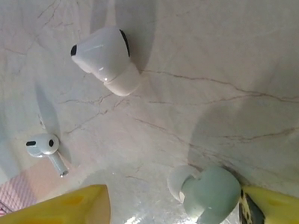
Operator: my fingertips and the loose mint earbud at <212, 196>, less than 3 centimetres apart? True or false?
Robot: True.
